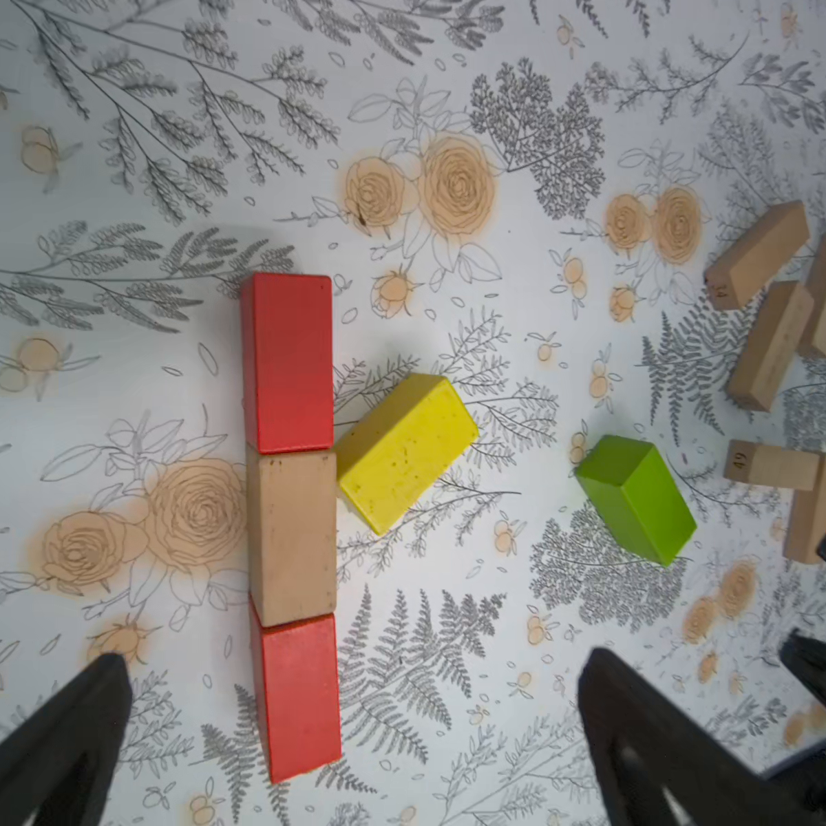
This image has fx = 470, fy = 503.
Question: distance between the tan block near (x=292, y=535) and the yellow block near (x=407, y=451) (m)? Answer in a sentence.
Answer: distance from the tan block near (x=292, y=535) to the yellow block near (x=407, y=451) is roughly 0.053 m

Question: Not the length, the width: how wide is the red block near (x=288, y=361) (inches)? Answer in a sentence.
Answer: Side to side, the width of the red block near (x=288, y=361) is about 1.2 in.

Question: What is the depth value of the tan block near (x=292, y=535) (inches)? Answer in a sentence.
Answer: From the viewpoint of this photo, the tan block near (x=292, y=535) is 6.6 in away.

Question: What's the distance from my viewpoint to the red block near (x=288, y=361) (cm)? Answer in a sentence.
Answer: The z-distance from the camera to the red block near (x=288, y=361) is 16.1 cm.

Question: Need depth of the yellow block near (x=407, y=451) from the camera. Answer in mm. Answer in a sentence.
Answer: The camera is separated from the yellow block near (x=407, y=451) by 181 mm.

